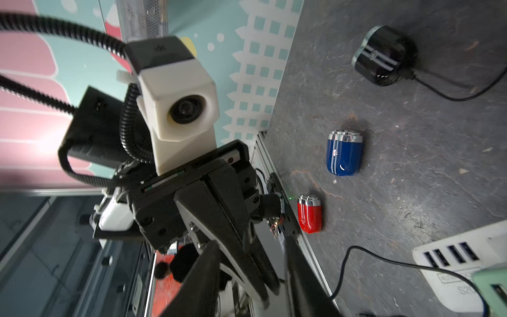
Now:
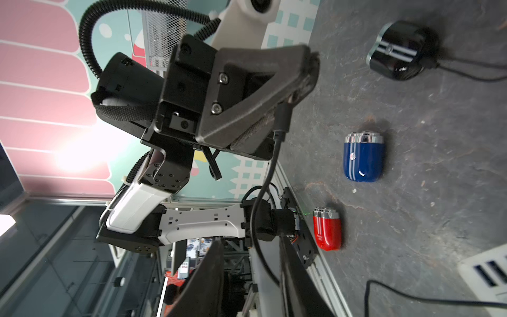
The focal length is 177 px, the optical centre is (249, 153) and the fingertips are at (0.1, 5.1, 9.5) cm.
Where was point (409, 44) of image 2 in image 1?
[391, 54]
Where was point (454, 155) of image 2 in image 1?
[419, 159]
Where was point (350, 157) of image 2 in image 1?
[332, 153]
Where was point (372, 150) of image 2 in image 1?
[352, 149]
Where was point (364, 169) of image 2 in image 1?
[345, 164]
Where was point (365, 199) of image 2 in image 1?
[344, 189]
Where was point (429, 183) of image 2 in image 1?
[397, 180]
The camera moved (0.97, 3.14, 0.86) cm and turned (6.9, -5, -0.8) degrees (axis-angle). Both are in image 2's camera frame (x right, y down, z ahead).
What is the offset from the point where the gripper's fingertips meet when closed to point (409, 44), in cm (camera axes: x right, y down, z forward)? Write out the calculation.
Same point in image 1: (391, 54)
Lens distortion: small
Corrected for the turn = (391, 54) rotated by (-6.9, 5, 0.8) degrees = (410, 76)
Parallax in y = 76 - 44 = 32 px
Pixels from centre = 76 - 153 = -77 px
Depth = (focal length × move down - pixels from centre × move ahead) / parallax = (177 × 3.14 - (-77) × 0.86) / 32 = (555.78 - (-66.22)) / 32 = 622 / 32 = 19.4 cm
Right of the camera ≈ 17.7 cm
Down from the camera ≈ -11.1 cm
From the fingertips = (right, down, depth) - fingertips = (17.7, -11.1, 19.4) - (0.1, 5.1, 9.5) = (17.6, -16.2, 9.9) cm
Is that point where the fingertips would close? no
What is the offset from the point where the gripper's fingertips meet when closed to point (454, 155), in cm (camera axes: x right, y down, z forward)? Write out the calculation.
Same point in image 1: (419, 159)
Lens distortion: small
Corrected for the turn = (419, 159) rotated by (-6.9, 5, 0.8) degrees = (454, 185)
Parallax in y = 185 - 155 = 30 px
Pixels from centre = 185 - 153 = 32 px
Depth = (focal length × move down - pixels from centre × move ahead) / parallax = (177 × 3.14 - 32 × 0.86) / 30 = (555.78 - 27.52) / 30 = 528.26 / 30 = 17.6 cm
Right of the camera = (x - centre x) × depth / focal length = (454 - 249) × 17.6 / 177 = 20.4 cm
Down from the camera = (y - centre y) × depth / focal length = (155 - 153) × 17.6 / 177 = 0.2 cm
From the fingertips = (right, down, depth) - fingertips = (20.4, 0.2, 17.6) - (0.1, 5.1, 9.5) = (20.3, -4.9, 8.1) cm
Is that point where the fingertips would close? no
